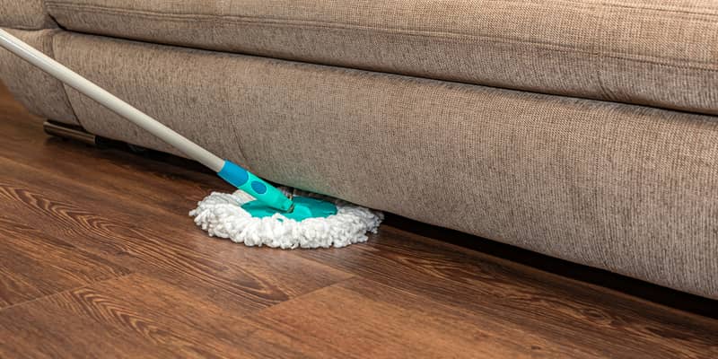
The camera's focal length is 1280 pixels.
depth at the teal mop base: 6.9 ft
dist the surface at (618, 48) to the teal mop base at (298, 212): 2.1 ft
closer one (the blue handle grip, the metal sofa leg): the blue handle grip
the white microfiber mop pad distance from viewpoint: 6.7 ft
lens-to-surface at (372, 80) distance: 6.5 ft
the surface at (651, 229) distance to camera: 5.7 ft
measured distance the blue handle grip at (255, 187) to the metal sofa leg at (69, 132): 2.5 ft
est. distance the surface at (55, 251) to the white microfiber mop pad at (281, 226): 1.2 ft
